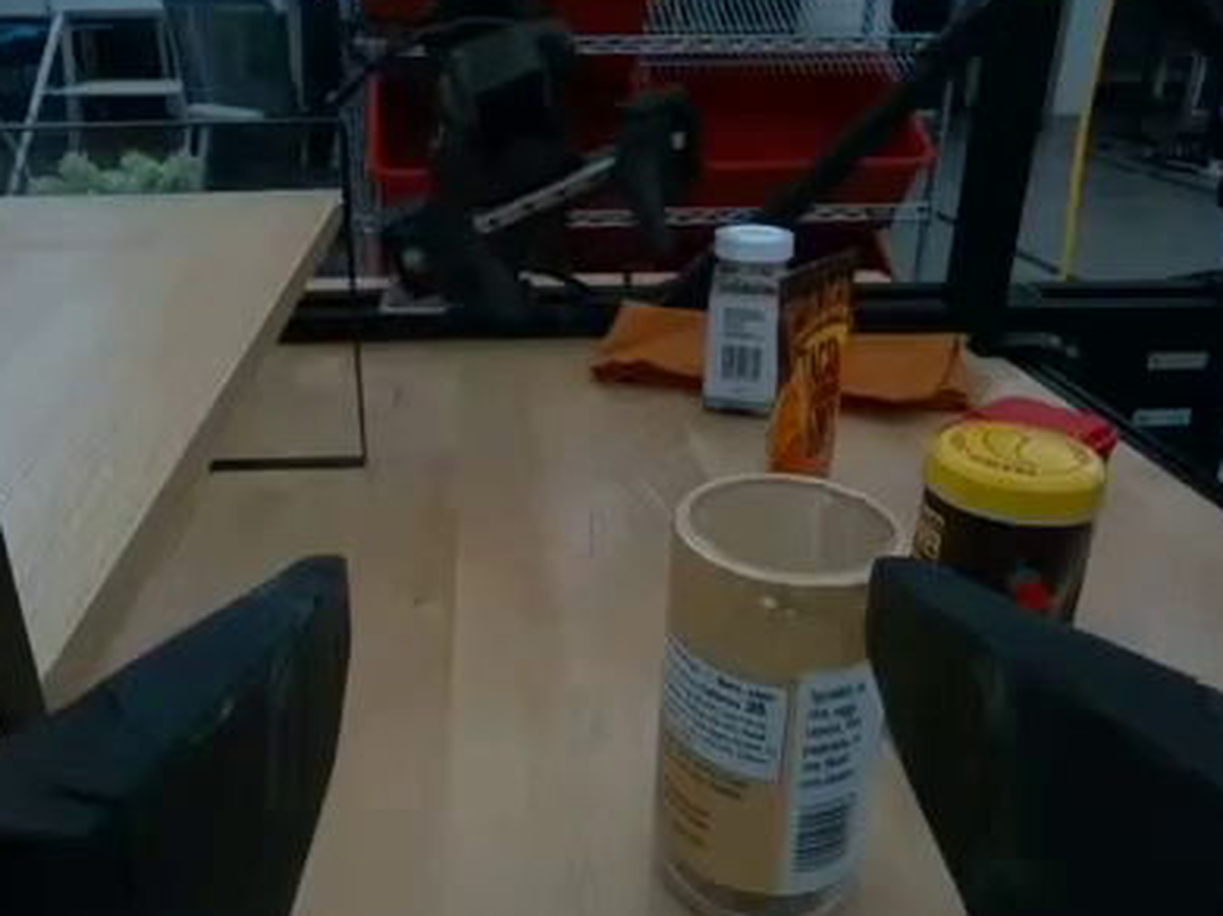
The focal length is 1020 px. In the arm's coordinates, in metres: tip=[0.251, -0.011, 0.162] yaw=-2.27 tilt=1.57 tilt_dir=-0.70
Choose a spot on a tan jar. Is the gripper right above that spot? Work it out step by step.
Tan jar: at (772, 704)
Going straight down, the gripper lands: below the picture
Gap right in the picture ≈ 0.050 m
Gap up in the picture ≈ 0.110 m
Picture right, in the arm's axes = (cos(yaw), sin(yaw)) = (cos(-2.27), sin(-2.27)) = (-0.644, -0.765)
Picture up, in the arm's axes = (-sin(yaw), cos(yaw)) = (0.765, -0.644)
Move = gap right * picture right + gap up * picture up = 0.050 * (-0.644, -0.765) + 0.110 * (0.765, -0.644) = (0.052, -0.109) m
Goal = tip + move = (0.251, -0.011) + (0.052, -0.109) = (0.303, -0.120) m
Length of the move = sqrt(0.052^2 + (-0.109)^2) = 0.121 m
Lined up (within 0.02 m)? 0.121 >= 0.02, so no
